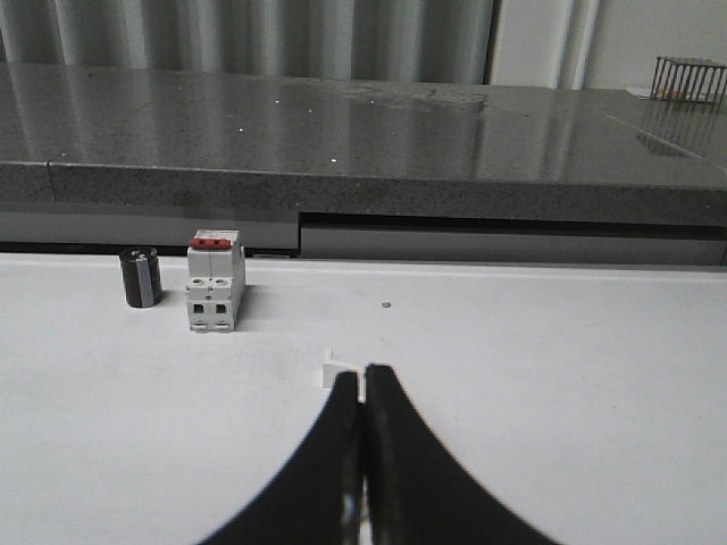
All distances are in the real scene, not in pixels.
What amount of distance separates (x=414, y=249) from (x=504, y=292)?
0.11 metres

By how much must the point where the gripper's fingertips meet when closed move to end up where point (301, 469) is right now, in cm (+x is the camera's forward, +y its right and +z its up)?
(-3.9, -1.1, 0.3)

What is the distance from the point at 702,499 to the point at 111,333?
42.4 cm

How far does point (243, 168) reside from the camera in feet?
1.82

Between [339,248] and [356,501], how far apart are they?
0.53 meters

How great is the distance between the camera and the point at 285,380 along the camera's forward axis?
0.41 m

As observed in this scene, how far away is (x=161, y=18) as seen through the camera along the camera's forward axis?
1015 mm

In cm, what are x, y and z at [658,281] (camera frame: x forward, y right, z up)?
(58.3, 30.9, -2.2)

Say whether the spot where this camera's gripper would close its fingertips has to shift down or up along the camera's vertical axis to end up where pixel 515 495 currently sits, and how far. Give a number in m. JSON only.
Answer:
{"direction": "down", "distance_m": 0.105}

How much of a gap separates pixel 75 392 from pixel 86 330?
7.6cm

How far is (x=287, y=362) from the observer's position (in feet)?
1.40

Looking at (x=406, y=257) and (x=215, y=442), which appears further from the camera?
(x=406, y=257)

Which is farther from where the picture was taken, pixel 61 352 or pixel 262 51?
pixel 262 51

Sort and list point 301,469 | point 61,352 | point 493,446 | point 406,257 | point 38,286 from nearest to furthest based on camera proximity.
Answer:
point 301,469, point 493,446, point 61,352, point 38,286, point 406,257

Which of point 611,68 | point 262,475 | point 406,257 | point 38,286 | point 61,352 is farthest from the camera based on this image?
point 611,68

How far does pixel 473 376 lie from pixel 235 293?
0.20 m

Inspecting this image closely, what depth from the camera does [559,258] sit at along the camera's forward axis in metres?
0.61

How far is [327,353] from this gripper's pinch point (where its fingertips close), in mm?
324

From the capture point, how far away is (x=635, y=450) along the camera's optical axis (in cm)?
36.5

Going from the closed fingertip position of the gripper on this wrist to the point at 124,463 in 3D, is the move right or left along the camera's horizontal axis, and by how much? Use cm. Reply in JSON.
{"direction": "left", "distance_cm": 14.2}

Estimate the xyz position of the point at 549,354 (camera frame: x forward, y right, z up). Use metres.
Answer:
(0.455, 0.153, -0.077)

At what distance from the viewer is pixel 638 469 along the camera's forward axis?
350mm

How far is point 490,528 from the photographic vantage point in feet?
0.20

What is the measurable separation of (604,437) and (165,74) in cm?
93.6

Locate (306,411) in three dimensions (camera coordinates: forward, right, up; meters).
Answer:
(0.380, -0.036, -0.103)

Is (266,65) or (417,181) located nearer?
(417,181)

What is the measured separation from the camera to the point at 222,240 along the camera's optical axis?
0.45 meters
